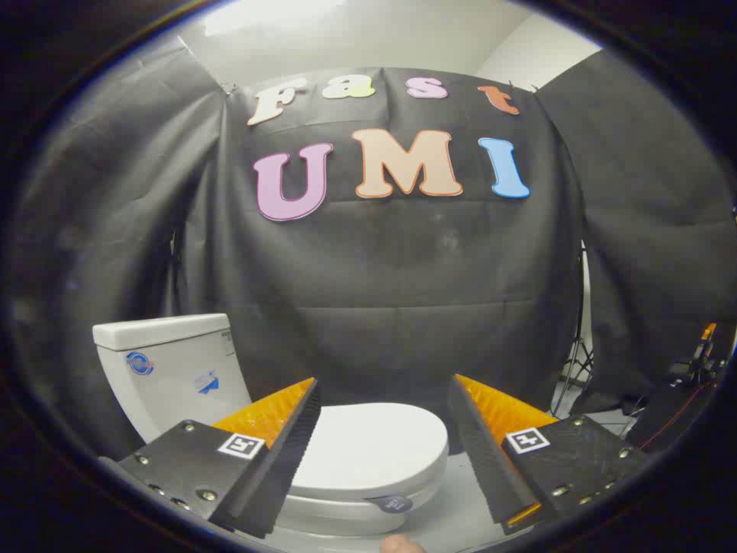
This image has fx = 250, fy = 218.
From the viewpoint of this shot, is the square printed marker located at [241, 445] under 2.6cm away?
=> no
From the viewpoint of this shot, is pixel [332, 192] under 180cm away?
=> yes
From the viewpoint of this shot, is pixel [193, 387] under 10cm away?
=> no
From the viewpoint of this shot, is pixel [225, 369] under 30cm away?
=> no
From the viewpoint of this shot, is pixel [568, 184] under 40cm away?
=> no
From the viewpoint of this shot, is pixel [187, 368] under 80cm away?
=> yes
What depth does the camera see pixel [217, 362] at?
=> about 46.4cm
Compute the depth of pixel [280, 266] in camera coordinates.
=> about 82.9cm
